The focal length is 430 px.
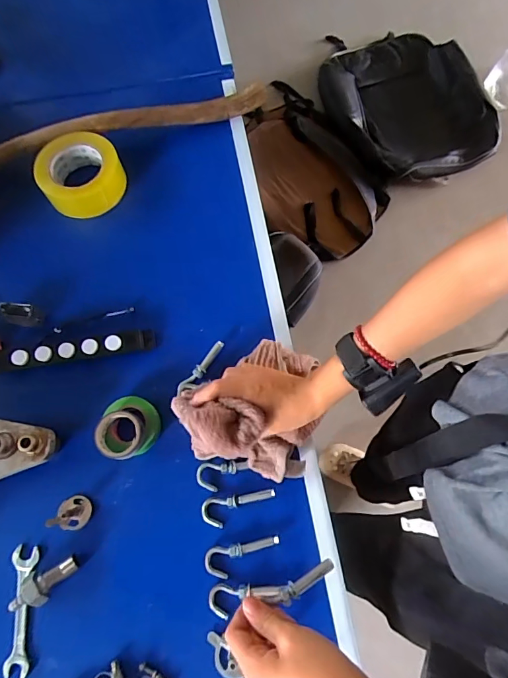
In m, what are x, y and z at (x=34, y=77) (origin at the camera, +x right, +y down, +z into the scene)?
(-0.374, -0.444, 0.734)

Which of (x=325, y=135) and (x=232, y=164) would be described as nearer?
(x=232, y=164)

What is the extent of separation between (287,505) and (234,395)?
0.497 feet

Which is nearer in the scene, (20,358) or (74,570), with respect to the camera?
(74,570)

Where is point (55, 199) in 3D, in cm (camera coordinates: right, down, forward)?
(-28.5, -20.1, 62.3)

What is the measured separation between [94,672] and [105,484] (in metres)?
0.19

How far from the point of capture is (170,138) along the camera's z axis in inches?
27.22

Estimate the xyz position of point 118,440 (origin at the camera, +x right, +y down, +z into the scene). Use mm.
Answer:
(-164, 123, 523)

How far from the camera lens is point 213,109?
27.22 inches

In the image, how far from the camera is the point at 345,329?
146.9 cm

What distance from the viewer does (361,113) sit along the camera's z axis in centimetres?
164.4

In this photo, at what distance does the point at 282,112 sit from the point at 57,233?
1.39 meters

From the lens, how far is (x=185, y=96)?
0.78 metres

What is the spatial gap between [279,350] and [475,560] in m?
0.29

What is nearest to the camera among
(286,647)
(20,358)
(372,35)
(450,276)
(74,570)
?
(286,647)

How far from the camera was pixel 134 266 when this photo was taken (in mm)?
625

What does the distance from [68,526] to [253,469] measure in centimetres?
22.2

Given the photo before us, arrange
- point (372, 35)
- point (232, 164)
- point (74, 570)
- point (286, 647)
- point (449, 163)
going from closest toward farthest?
point (286, 647) → point (74, 570) → point (232, 164) → point (449, 163) → point (372, 35)

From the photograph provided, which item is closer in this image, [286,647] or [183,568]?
[286,647]

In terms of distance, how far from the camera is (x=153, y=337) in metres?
0.57

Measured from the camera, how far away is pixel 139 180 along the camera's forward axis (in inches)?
26.33

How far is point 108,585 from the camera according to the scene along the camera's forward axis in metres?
0.48

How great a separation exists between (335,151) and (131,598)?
1.55 metres
